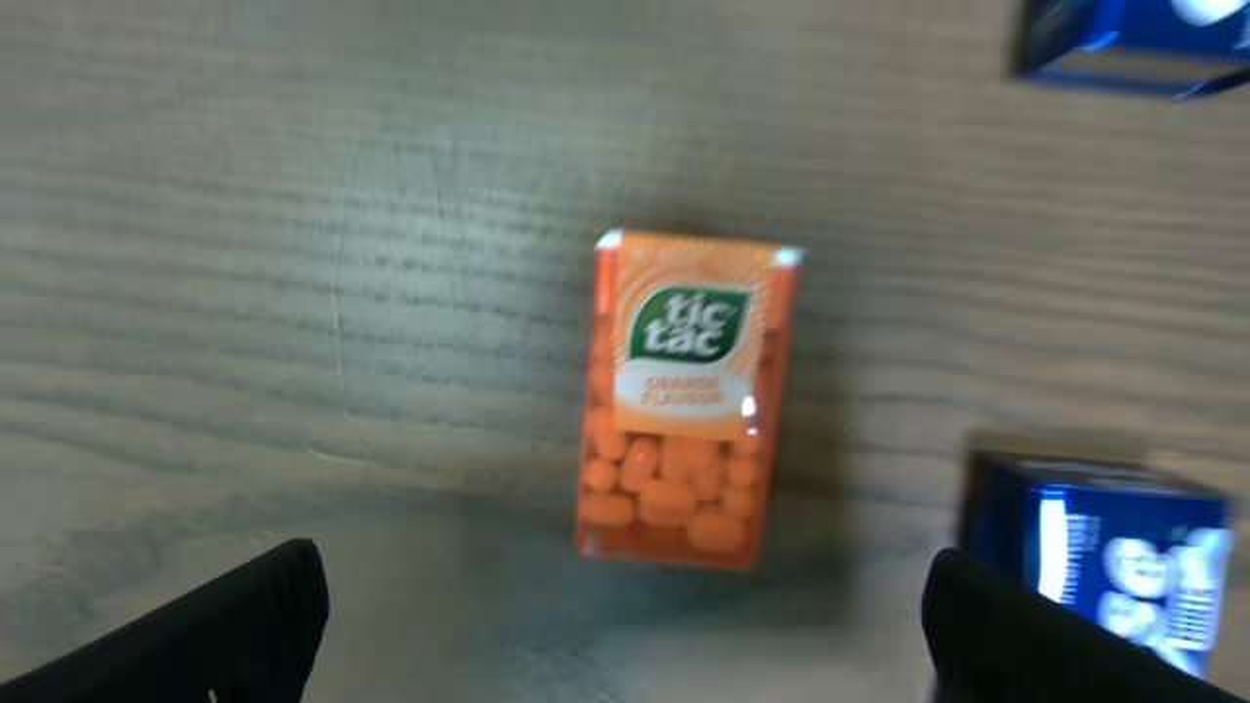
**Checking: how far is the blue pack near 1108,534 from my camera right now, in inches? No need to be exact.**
4 inches

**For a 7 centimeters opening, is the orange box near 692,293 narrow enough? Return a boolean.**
True

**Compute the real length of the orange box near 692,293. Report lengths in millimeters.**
60 millimeters

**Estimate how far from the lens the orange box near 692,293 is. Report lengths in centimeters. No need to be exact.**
11 centimeters

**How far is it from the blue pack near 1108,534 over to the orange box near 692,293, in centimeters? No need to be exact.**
9 centimeters

